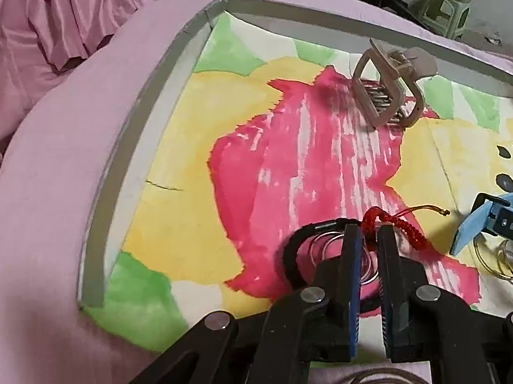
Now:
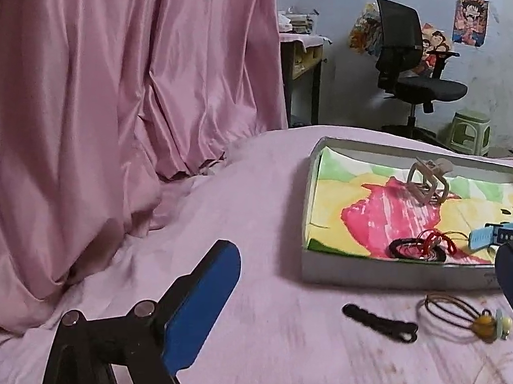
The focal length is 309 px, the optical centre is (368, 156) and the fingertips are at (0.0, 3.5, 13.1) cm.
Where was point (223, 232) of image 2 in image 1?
[24, 200]
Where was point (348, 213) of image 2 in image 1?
[225, 149]
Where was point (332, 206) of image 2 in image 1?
[201, 132]
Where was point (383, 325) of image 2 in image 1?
out of view
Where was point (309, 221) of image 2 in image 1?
[145, 176]
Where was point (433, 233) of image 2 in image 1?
[377, 210]
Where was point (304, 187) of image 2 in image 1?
[158, 91]
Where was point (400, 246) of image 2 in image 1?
[310, 241]
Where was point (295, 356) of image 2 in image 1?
out of view
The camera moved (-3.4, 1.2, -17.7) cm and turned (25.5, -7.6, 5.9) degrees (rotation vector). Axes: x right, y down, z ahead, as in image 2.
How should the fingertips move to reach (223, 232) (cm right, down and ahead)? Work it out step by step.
In image 1: (24, 200)
Lens distortion: too large to triangulate
Depth ≈ 26.3 cm
Right of the camera ≈ -13.7 cm
Down from the camera ≈ 7.2 cm
Offset = (right, down, depth) − fingertips = (-13.7, 7.2, 26.3) − (0.0, 3.5, 13.1) = (-13.7, 3.7, 13.2) cm
Between the fingers? no
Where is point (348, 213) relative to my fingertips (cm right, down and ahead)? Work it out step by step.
In image 1: (225, 149)
Lens distortion: large, but it has little effect on this depth
Without the rotation = (225, 149) rotated by (-25.5, 7.6, -5.9) degrees = (268, 305)
Shift in y = 305 − 213 = 92 px
Pixels from centre = 305 − 156 = 149 px
Depth = (focal length × move down − pixels from centre × move ahead) ÷ shift = (309 × 1.2 − 149 × (-17.7)) ÷ 92 = (370.8 − (-2637.3)) ÷ 92 = 3008.1 ÷ 92 = 32.7 cm
Right of the camera = (x − centre x) × depth ÷ focal length = (348 − 368) × 32.7 ÷ 309 = -2.1 cm
Down from the camera = (y − centre y) × depth ÷ focal length = (213 − 156) × 32.7 ÷ 309 = 6.0 cm
Offset = (right, down, depth) − fingertips = (-2.1, 6.0, 32.7) − (0.0, 3.5, 13.1) = (-2.1, 2.5, 19.6) cm
Between the fingers? no
